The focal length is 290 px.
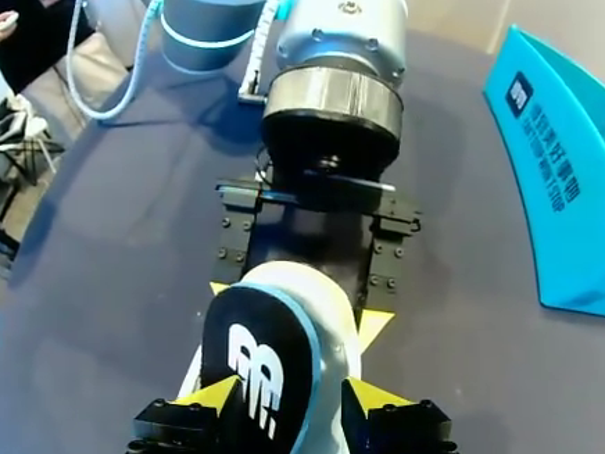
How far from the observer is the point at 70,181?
313 mm

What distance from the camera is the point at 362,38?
6.19 inches

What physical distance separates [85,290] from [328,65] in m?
0.291

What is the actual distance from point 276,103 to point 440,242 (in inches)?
7.91

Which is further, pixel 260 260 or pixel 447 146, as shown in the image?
pixel 447 146

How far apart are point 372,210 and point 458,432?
18.9cm

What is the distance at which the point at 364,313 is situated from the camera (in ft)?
0.563

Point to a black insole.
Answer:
(254, 349)

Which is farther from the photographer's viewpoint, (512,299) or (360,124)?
(512,299)

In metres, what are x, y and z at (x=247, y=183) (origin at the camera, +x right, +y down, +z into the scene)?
(-0.035, -0.028, 0.187)

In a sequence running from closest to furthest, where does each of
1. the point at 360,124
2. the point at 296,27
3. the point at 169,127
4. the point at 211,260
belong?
1. the point at 360,124
2. the point at 296,27
3. the point at 211,260
4. the point at 169,127

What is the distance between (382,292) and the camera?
0.572 ft

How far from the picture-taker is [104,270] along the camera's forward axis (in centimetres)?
24.3

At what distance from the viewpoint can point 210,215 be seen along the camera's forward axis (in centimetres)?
26.9

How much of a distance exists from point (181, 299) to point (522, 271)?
32.8 centimetres

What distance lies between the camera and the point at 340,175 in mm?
171

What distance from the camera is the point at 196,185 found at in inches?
11.35

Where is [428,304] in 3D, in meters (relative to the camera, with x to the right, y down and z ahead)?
(0.105, 0.062, 0.221)
